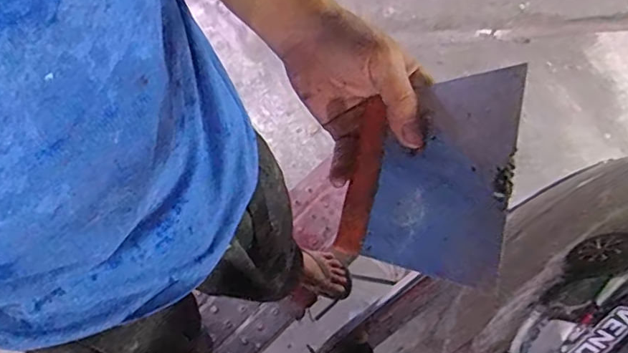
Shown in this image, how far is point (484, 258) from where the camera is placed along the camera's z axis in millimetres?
305

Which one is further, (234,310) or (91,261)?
(234,310)

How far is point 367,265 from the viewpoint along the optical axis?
85.69 inches

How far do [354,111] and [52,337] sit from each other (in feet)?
1.019

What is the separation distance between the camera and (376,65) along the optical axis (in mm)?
350

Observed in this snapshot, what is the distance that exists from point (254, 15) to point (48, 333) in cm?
30.6

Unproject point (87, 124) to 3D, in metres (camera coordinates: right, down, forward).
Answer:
(-0.123, -0.028, 0.289)

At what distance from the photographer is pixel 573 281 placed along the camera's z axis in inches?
69.66

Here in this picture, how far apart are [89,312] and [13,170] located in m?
0.232

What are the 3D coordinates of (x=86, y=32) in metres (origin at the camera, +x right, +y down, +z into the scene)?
(-0.107, -0.067, 0.253)

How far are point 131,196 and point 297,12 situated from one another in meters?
0.176

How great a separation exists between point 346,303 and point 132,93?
2140mm

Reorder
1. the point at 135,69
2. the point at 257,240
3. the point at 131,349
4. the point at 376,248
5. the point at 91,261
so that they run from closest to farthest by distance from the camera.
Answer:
the point at 135,69
the point at 376,248
the point at 91,261
the point at 131,349
the point at 257,240

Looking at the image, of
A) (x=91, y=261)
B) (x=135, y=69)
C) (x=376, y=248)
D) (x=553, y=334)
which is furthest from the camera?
(x=553, y=334)

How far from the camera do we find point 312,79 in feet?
1.279

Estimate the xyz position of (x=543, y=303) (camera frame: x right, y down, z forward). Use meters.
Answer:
(0.805, 0.454, 1.940)

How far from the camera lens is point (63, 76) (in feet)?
0.837

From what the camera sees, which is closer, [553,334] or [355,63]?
[355,63]

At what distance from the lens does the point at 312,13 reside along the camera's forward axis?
1.249 ft

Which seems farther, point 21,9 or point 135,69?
point 135,69

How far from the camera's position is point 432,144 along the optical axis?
14.01 inches

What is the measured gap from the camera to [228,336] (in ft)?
4.127

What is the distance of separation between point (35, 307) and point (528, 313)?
1.948m
